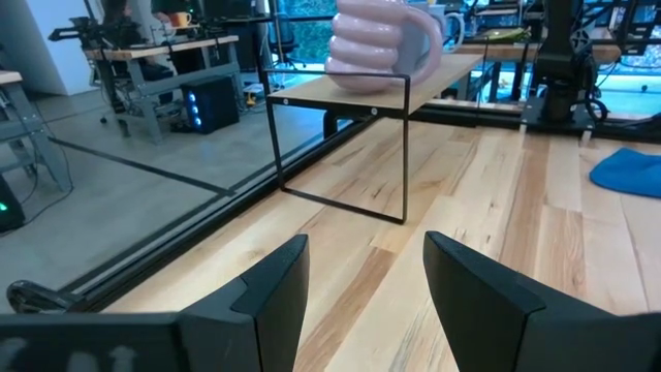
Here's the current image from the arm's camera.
What's the remaining forward stroke to the handle near 420,19?
Options: 64.2 cm | 131.4 cm | 31.3 cm
-> 31.3 cm
How much should the claw move across and up or down to aim at the lilac mug?
Options: 3.0 cm right, 10.8 cm down | 3.0 cm left, 10.8 cm down | 3.0 cm right, 10.8 cm up | 3.0 cm left, 10.8 cm up
-> 3.0 cm right, 10.8 cm up
Determine the left-right offset of the handle near 420,19 from the fingertips.
Options: 8.5 cm left | 8.5 cm right
-> 8.5 cm right
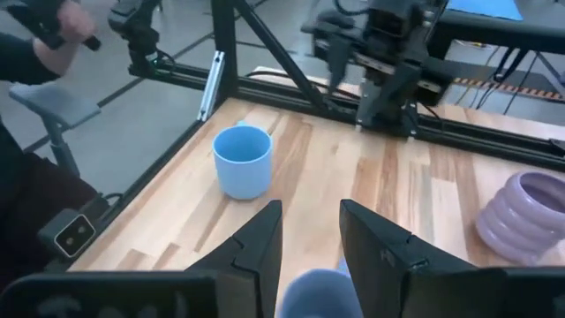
What's the remaining forward stroke to the blue mug near 242,141?
Options: 34.0 cm | 17.5 cm
-> 34.0 cm
How much should the claw move across and up or down to aim at the lilac mug near 521,220?
Options: 28.7 cm left, 14.0 cm down | 28.7 cm right, 14.0 cm up | 28.7 cm left, 14.0 cm up | 28.7 cm right, 14.0 cm down
-> 28.7 cm right, 14.0 cm down
Determine the left-right offset of the blue mug near 242,141 from the fingertips.
Options: 7.7 cm right | 7.7 cm left
-> 7.7 cm left
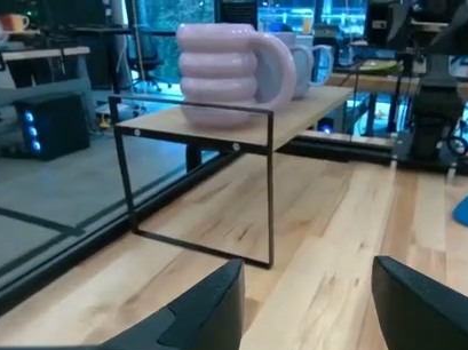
What's the remaining forward stroke to the handle near 260,40?
Options: 15.3 cm | 69.4 cm | 32.6 cm | 7.2 cm
-> 32.6 cm
How much should the claw move across and up or down to aim at the handle near 260,40?
Options: 2.4 cm right, 9.0 cm down | 2.4 cm left, 9.0 cm up | 2.4 cm right, 9.0 cm up | 2.4 cm left, 9.0 cm down
-> 2.4 cm left, 9.0 cm up
